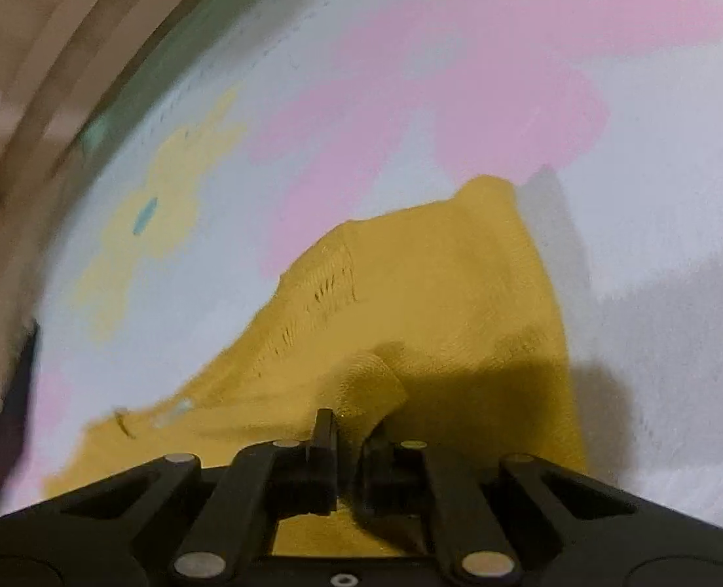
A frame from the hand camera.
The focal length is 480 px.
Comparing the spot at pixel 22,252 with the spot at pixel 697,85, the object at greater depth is the spot at pixel 22,252.
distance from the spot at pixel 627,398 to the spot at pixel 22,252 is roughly 101.1cm
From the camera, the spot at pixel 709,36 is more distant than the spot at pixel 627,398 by 2.0cm.
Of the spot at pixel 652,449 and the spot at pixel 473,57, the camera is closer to the spot at pixel 652,449.
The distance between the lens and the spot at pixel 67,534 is 5.5cm.
